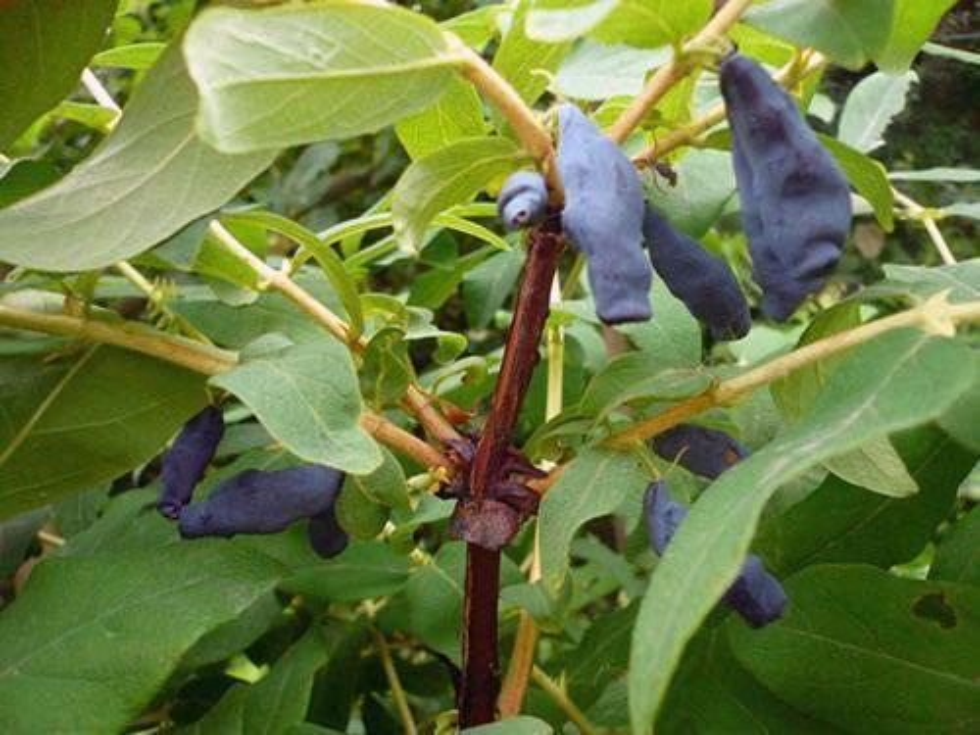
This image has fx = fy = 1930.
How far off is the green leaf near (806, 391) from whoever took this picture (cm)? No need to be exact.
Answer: Close to 22 cm.
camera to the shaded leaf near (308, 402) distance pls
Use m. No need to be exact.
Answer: 0.20 m, roughly.
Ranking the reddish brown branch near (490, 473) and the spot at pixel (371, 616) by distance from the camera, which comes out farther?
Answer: The spot at pixel (371, 616), by depth.
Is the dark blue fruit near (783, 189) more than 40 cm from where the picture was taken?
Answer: No
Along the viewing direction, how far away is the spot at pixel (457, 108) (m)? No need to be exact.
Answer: It's about 0.23 m away.
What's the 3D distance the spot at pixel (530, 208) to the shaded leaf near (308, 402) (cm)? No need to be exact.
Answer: Roughly 3 cm in a straight line.
